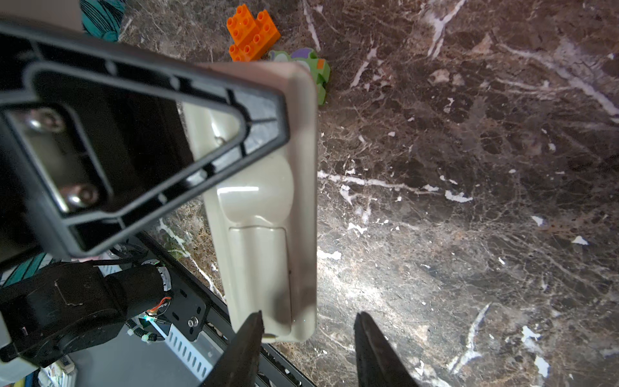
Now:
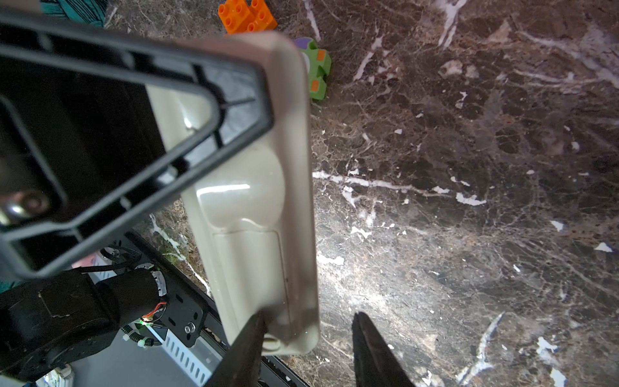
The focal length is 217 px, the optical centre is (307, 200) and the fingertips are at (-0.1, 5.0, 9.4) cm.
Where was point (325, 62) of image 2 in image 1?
[324, 70]
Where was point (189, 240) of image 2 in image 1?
[194, 237]
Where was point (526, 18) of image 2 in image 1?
[506, 32]
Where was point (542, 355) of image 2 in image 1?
[527, 343]
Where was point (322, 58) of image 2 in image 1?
[321, 67]
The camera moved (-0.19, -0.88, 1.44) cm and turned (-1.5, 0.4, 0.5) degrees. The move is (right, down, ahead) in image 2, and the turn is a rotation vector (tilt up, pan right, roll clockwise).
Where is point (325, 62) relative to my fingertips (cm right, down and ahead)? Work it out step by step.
Same point in image 1: (324, 70)
Lens distortion: small
Without the rotation = (324, 70) rotated by (1.5, -0.4, -0.5) degrees = (322, 62)
Disparity in x = 322 - 325 = -3 px, too small to triangulate
Depth by eye ≈ 20.1 cm
Right of the camera ≈ 1.7 cm
Down from the camera ≈ -12.1 cm
From the fingertips = (right, down, depth) - fingertips = (1.7, -12.1, 20.1) - (-0.1, 5.0, 9.4) = (1.8, -17.1, 10.7) cm
Between the fingers? no
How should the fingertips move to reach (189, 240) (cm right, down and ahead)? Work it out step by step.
Same point in image 1: (194, 237)
Lens distortion: small
Without the rotation = (194, 237) rotated by (1.5, -0.4, -0.5) degrees = (193, 232)
Disparity in y = 232 - 240 = -8 px, too small to triangulate
Depth by eye ≈ 30.5 cm
Right of the camera ≈ -16.6 cm
Down from the camera ≈ 5.2 cm
From the fingertips = (right, down, depth) - fingertips = (-16.6, 5.2, 30.5) - (-0.1, 5.0, 9.4) = (-16.5, 0.2, 21.1) cm
Between the fingers? no
